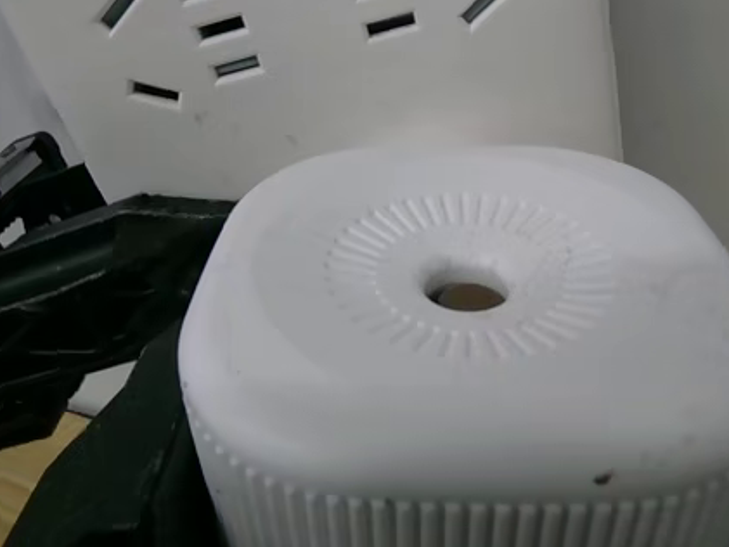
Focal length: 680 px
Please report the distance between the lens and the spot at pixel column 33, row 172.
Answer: 6.6 in.
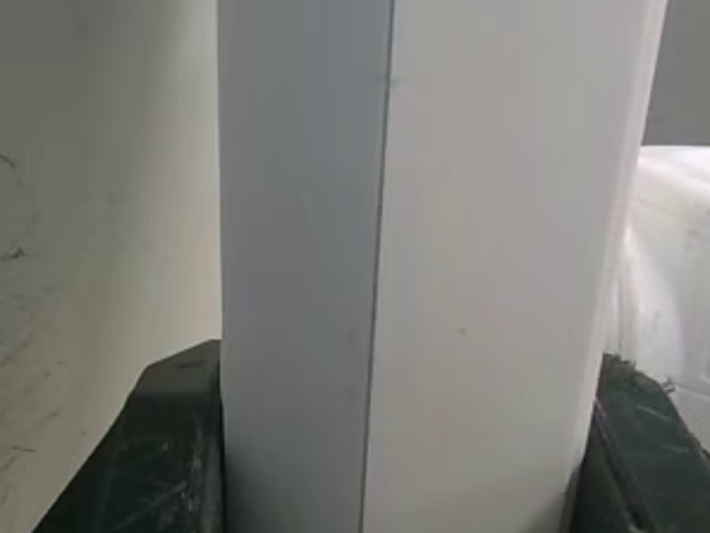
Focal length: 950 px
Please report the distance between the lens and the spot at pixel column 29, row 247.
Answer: 4.9 in.
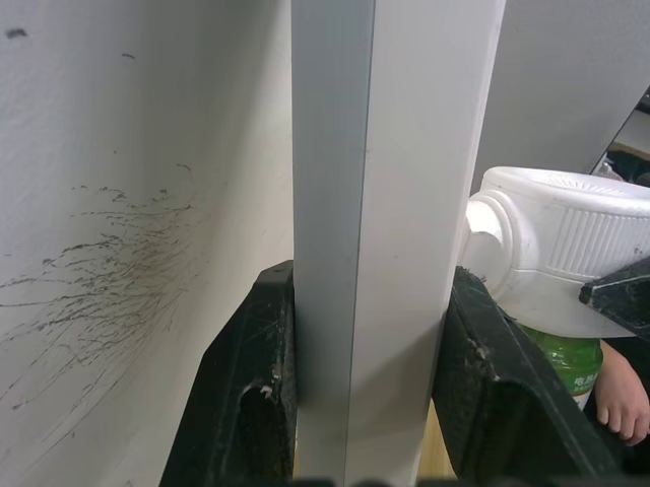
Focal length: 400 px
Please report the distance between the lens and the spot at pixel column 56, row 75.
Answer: 2.4 in.
